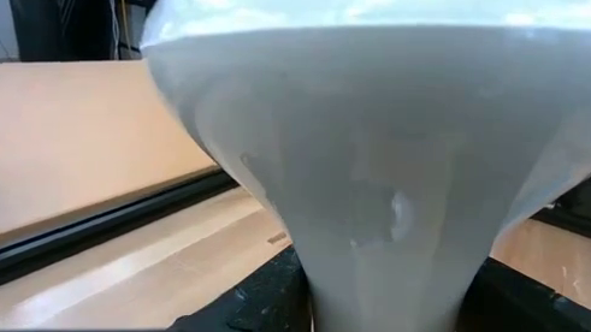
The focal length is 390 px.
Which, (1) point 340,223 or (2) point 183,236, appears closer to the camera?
(1) point 340,223

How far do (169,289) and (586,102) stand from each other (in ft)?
0.952

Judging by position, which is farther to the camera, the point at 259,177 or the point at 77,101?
the point at 77,101

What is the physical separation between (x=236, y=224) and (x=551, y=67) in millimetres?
355

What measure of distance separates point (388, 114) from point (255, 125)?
0.064ft

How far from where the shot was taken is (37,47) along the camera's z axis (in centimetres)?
152.1

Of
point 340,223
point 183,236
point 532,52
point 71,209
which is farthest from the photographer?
point 71,209

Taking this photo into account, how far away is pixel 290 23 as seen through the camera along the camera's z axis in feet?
0.164

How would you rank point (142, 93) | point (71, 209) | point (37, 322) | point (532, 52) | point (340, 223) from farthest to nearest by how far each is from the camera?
point (142, 93) > point (71, 209) > point (37, 322) > point (340, 223) > point (532, 52)

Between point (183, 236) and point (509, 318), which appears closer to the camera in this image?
point (509, 318)

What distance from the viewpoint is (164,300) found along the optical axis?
27.8 cm

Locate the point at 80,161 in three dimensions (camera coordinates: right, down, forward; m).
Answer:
(-0.256, -0.004, 0.491)

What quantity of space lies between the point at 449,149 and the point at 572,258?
1.449 ft

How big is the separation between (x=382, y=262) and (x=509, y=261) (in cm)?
36.4

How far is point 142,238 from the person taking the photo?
34.5cm

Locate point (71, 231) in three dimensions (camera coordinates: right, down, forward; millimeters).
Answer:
(-174, 52, 318)

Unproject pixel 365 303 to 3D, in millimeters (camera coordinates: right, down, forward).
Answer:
(14, 28, 76)

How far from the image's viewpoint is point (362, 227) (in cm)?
6.5

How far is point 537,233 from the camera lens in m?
0.425

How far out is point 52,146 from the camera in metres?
0.527

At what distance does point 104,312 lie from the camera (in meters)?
0.263

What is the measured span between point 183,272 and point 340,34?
29.4cm

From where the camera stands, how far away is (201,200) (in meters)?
0.417
